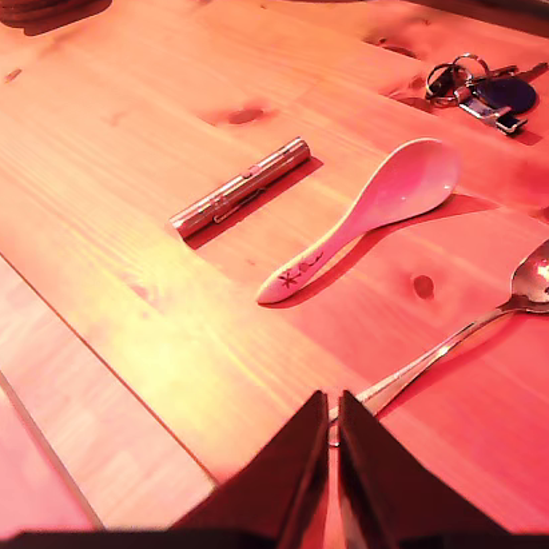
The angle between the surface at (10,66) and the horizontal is 0°.
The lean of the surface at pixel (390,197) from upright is 29°.
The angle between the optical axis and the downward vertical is 41°.
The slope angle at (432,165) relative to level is 78°.
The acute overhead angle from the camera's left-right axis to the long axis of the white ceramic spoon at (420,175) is 27°.
